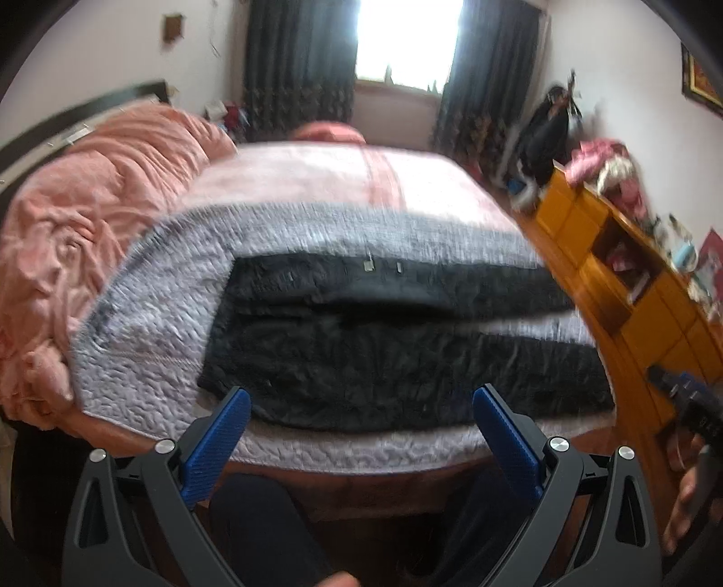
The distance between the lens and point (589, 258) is 1559 mm.
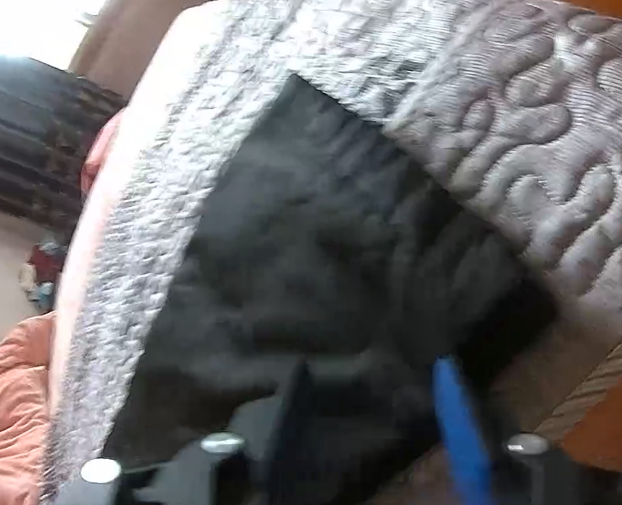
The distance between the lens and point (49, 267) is 2332 mm.
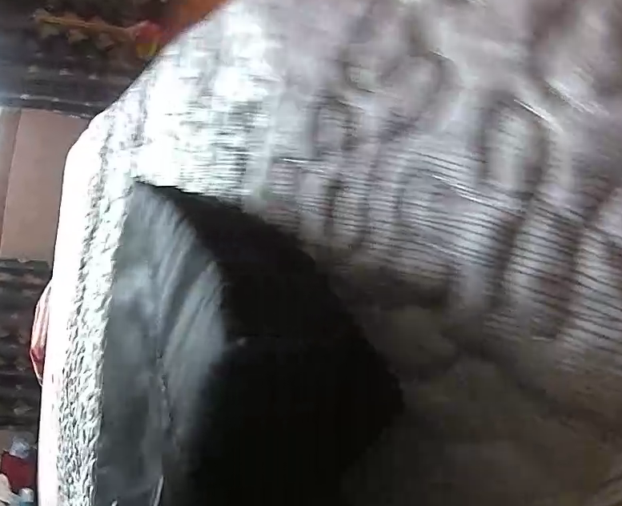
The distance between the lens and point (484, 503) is 97 mm.
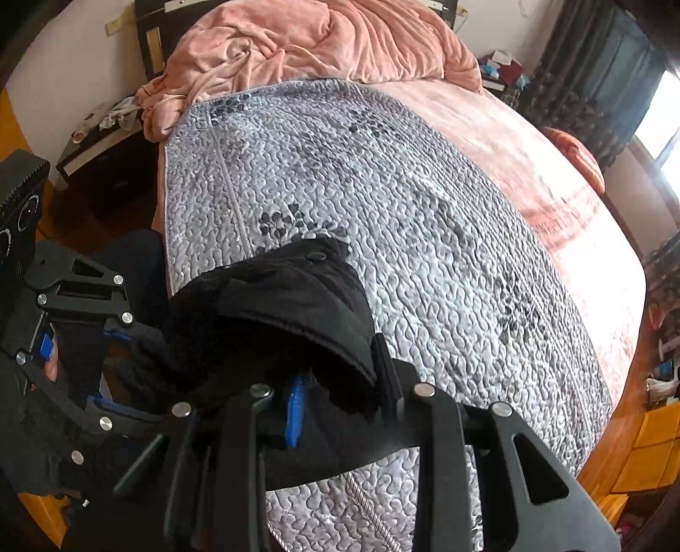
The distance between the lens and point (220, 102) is 550 mm.
